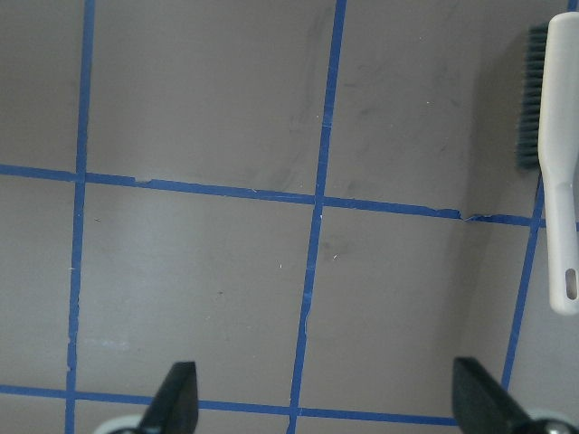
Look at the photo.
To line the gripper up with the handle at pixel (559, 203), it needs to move 9.2 inches right.
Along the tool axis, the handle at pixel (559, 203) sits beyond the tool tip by 9.3 inches.
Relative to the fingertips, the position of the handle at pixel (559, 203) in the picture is higher.
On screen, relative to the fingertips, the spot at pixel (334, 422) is lower.
